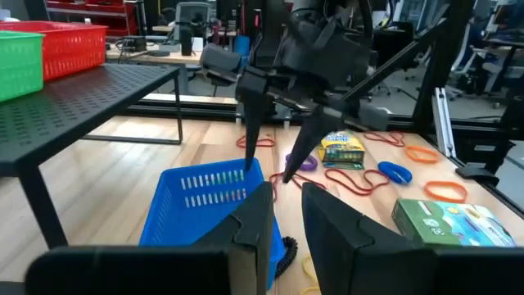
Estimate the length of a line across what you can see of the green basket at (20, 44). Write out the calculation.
Actual size: about 6.0 cm
Edges: (21, 33), (21, 95)
Size in the image = 95 - 33 = 62 px
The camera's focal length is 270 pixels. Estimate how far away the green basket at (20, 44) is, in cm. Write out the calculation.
Distance = focal length * actual size / size in the image = 270 * 6.0 / 62 = 26.1 cm
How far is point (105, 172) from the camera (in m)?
0.40
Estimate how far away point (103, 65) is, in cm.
42.2
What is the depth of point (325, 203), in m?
0.08
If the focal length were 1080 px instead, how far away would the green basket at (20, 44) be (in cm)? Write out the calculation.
Distance = focal length * actual size / size in the image = 1080 * 6.0 / 62 = 104.5 cm
